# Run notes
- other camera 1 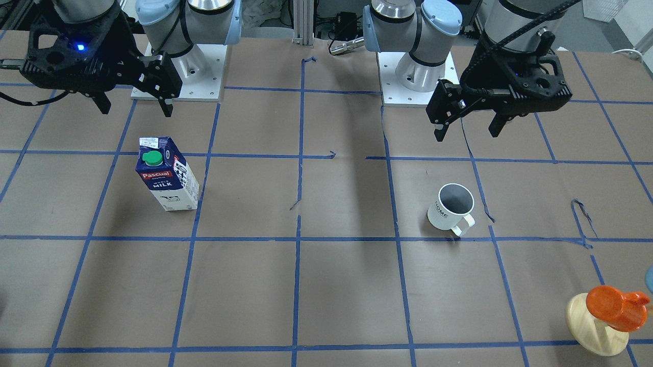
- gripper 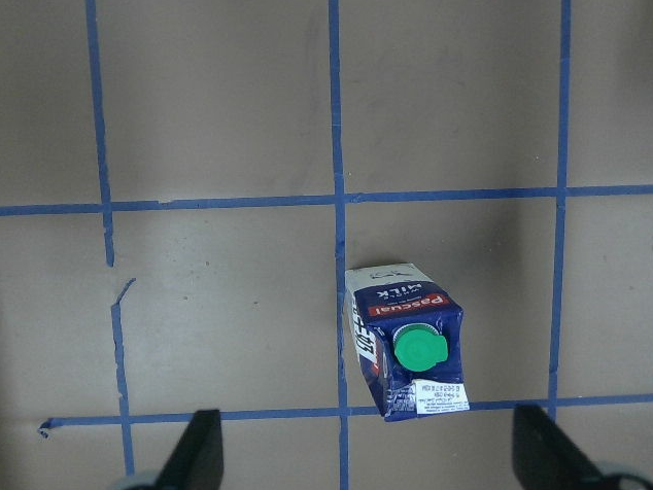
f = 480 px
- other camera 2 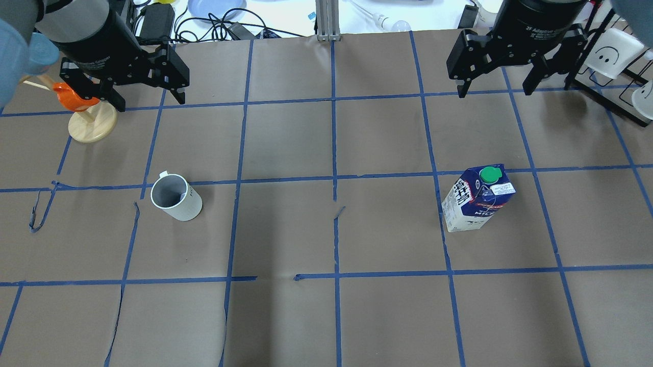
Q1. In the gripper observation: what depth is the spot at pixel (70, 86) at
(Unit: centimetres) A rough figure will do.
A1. 48 cm.

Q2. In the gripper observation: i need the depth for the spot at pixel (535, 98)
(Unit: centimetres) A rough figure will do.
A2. 49 cm.

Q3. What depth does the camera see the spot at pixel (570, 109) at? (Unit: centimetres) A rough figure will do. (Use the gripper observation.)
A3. 49 cm.

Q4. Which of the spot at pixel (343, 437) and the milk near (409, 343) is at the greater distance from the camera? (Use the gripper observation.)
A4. The spot at pixel (343, 437).

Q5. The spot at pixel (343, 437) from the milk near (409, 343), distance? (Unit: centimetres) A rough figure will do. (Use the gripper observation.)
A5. 27 cm.

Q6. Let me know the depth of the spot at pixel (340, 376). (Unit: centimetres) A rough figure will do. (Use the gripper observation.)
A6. 53 cm.

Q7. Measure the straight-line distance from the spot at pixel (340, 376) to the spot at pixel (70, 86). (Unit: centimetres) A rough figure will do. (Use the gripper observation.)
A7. 42 cm.

